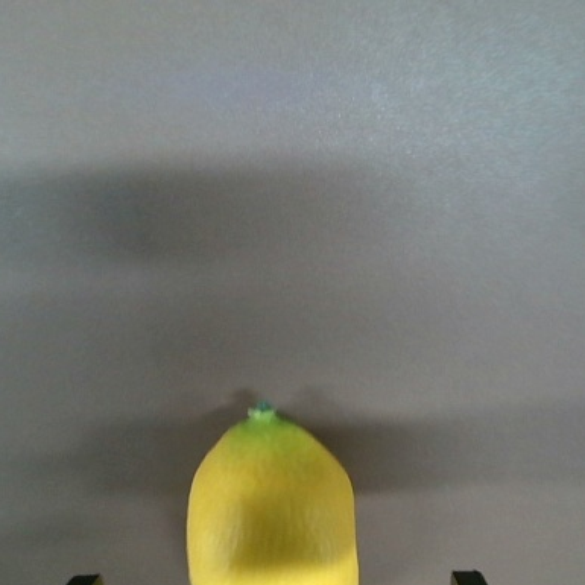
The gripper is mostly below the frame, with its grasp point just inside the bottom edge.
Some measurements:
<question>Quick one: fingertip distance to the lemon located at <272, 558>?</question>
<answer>0.4 in</answer>
